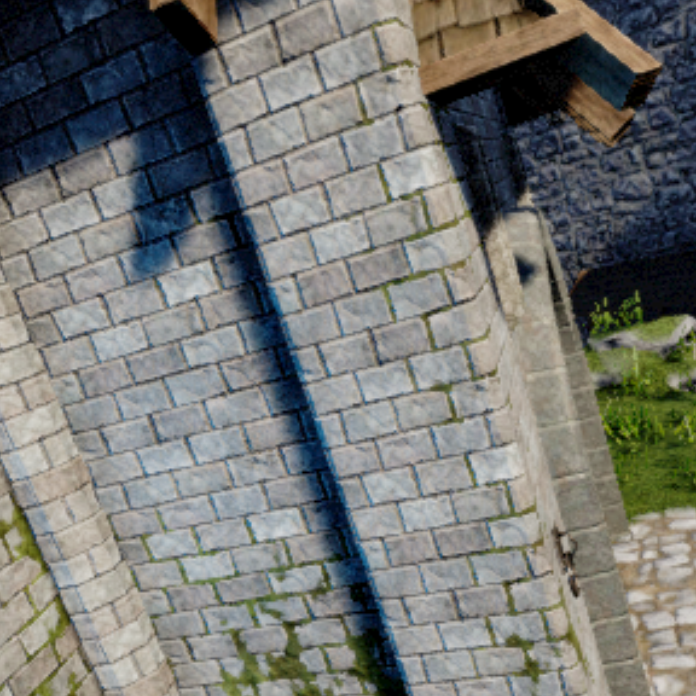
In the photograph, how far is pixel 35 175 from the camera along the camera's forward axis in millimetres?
4409

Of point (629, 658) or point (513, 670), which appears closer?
point (513, 670)

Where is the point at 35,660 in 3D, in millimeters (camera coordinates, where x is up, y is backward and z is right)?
(-1897, -4502, -1893)

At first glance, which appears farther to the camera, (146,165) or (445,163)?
(146,165)

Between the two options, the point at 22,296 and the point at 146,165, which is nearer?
the point at 146,165

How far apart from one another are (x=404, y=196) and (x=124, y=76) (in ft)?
5.44

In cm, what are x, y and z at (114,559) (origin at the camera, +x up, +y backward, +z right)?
(-136, -484, -150)

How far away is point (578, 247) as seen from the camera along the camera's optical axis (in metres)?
25.9

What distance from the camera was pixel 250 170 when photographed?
3.85 m

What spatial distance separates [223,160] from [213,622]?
2.85m

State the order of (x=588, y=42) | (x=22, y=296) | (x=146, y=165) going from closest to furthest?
(x=588, y=42) → (x=146, y=165) → (x=22, y=296)

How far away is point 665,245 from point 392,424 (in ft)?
73.0

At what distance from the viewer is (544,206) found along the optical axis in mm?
26288

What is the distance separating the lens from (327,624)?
463 cm

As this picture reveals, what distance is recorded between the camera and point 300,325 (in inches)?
157

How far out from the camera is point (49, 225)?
14.6 ft

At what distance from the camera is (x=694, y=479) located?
9249mm

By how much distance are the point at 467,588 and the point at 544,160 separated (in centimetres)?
2357

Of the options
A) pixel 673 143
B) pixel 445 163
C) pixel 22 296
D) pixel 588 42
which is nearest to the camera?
pixel 588 42

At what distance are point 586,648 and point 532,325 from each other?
7.09 feet

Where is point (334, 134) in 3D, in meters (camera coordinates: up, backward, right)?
(0.99, -3.71, -0.07)

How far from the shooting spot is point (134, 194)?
4.28 metres

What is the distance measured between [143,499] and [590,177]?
22.8 m
